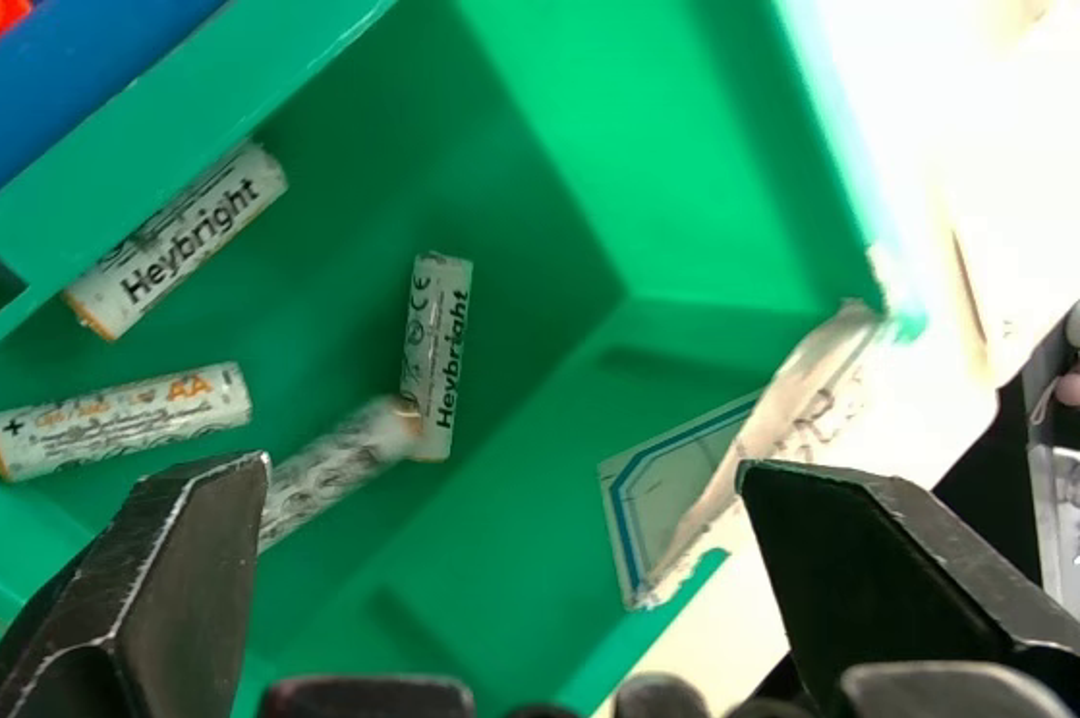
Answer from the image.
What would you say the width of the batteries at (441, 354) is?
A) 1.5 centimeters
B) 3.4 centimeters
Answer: A)
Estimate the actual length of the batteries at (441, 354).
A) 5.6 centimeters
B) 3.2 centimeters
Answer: A)
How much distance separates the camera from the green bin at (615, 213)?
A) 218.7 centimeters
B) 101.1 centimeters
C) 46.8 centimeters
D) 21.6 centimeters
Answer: D)
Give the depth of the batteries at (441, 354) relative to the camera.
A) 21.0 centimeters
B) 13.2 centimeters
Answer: A)
